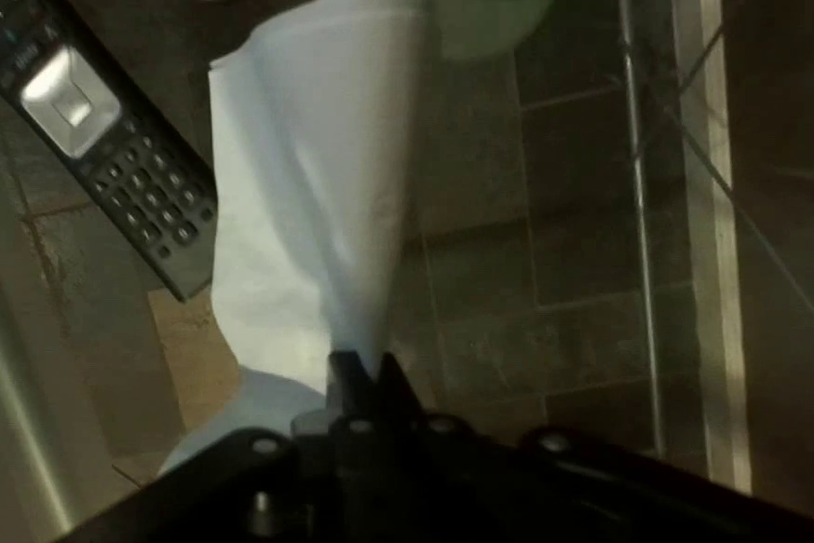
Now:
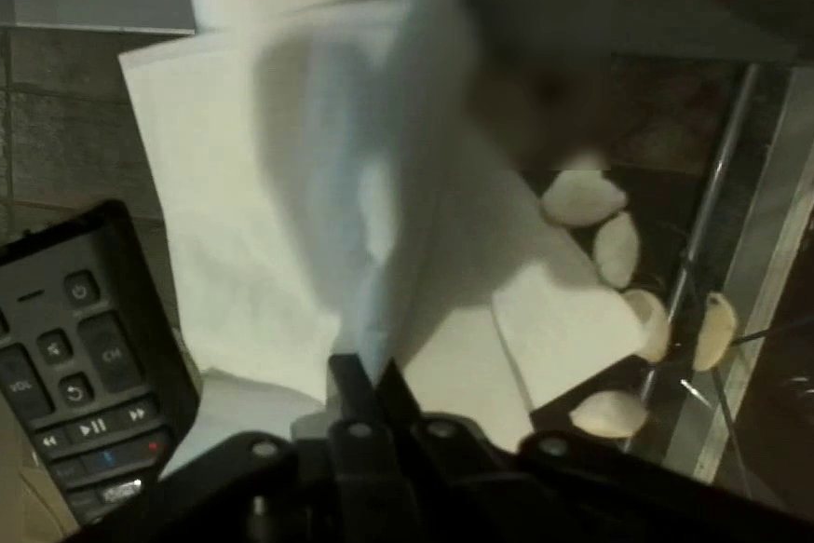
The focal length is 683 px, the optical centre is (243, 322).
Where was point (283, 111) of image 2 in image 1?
out of view
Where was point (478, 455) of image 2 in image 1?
on the gripper
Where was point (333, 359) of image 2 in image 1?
moved
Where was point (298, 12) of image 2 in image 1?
out of view
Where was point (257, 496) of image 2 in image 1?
on the gripper
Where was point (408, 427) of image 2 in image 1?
on the gripper
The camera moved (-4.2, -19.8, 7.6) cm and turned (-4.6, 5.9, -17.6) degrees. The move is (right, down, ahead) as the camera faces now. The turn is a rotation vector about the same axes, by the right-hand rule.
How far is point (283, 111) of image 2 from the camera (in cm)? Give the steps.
In image 1: out of view, so can't triangulate
Estimated depth ≈ 16.1 cm
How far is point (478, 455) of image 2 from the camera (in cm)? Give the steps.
In image 1: it moves with the camera, so can't triangulate
Estimated depth ≈ 11.7 cm
